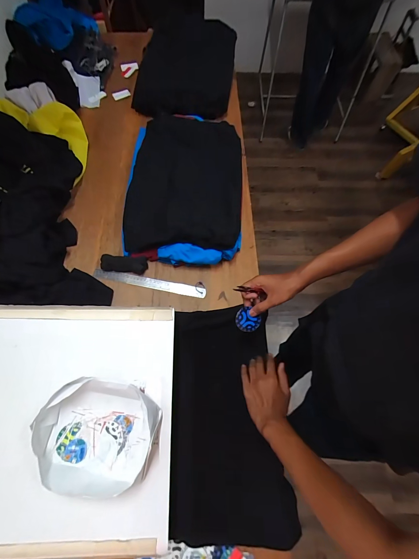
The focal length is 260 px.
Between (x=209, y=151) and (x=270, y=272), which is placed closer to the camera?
(x=209, y=151)

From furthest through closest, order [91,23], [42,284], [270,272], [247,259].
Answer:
[270,272]
[91,23]
[247,259]
[42,284]

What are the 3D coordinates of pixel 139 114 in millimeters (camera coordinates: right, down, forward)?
(-269, -632, 990)

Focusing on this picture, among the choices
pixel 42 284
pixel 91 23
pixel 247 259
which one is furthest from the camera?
pixel 91 23

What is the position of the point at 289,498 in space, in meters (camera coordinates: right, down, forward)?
(0.161, 0.446, 0.524)

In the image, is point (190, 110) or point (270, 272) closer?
point (190, 110)

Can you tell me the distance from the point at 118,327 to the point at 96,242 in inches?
14.46

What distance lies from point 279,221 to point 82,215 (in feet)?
4.351

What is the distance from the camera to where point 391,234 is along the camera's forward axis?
1.492ft

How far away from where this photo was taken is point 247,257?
2.552 ft

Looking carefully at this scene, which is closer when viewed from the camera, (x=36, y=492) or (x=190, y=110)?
(x=36, y=492)

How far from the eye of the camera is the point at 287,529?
0.506m

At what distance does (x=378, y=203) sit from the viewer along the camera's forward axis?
1.970 m

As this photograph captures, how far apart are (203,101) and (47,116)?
1.762 feet

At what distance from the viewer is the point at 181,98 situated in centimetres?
92.3

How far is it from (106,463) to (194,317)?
1.101ft

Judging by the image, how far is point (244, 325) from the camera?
0.581 metres

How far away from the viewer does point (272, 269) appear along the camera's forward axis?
160.0cm

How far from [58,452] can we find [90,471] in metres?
0.064

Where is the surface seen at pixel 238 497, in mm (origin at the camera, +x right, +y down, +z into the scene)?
(58, 446, 522)

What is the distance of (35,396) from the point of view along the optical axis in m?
0.457

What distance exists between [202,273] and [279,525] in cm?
58.3

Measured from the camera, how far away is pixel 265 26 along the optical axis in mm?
2132
